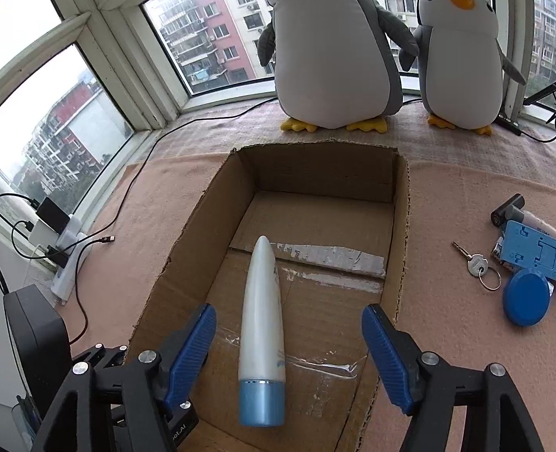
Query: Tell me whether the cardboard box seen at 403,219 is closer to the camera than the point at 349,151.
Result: Yes.
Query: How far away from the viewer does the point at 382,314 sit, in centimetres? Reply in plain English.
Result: Looking through the camera, the point at 382,314 is about 9.5 centimetres away.
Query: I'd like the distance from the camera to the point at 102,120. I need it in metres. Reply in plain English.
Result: The camera is separated from the point at 102,120 by 0.428 metres.
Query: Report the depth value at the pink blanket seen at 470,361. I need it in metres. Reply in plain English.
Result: Along the camera's viewing axis, the pink blanket seen at 470,361 is 0.129 metres out.
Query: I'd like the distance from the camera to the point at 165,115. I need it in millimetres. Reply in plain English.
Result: From where the picture was taken, the point at 165,115 is about 516 millimetres away.
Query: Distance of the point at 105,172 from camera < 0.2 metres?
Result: No.
